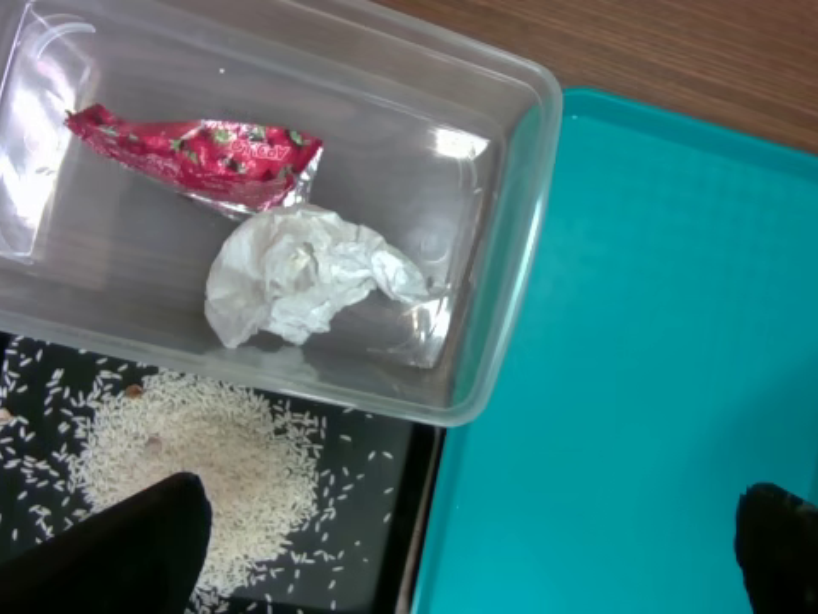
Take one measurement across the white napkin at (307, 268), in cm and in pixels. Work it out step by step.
Actual size ≈ 10.6 cm
Edges: (204, 305), (384, 241)
Apparent size = √((384 − 204)² + (305 − 241)²) = 191 px
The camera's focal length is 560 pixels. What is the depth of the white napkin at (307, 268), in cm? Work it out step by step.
Distance from the camera = focal length × actual size ÷ apparent size = 560 × 10.6 ÷ 191 = 31.1 cm
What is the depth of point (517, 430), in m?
0.38
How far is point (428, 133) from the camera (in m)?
0.36
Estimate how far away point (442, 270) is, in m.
0.37
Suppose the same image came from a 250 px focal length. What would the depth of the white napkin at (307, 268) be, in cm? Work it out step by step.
Distance from the camera = focal length × actual size ÷ apparent size = 250 × 10.6 ÷ 191 = 13.9 cm
